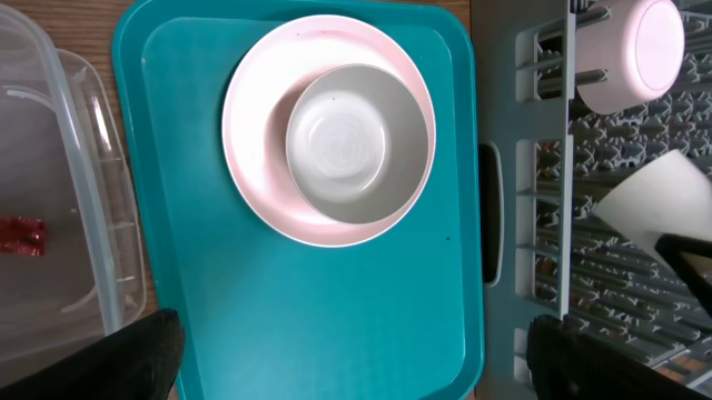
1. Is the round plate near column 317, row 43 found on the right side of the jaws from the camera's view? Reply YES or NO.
NO.
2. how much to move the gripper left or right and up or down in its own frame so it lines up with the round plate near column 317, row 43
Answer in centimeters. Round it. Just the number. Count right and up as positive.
[-3, 6]
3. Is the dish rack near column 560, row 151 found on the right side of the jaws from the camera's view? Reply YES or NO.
YES.
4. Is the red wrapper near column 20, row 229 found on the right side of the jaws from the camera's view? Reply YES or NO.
NO.
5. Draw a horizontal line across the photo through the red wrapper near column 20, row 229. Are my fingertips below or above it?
Below.
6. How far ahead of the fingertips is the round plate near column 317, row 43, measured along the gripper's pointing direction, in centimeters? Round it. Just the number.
25
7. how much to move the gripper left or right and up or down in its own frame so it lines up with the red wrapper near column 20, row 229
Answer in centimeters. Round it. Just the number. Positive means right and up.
[-21, -4]
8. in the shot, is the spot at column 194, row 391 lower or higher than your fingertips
Lower.
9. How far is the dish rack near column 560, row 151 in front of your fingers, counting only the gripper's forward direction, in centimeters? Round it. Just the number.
23
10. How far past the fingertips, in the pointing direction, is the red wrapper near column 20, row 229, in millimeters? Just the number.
117
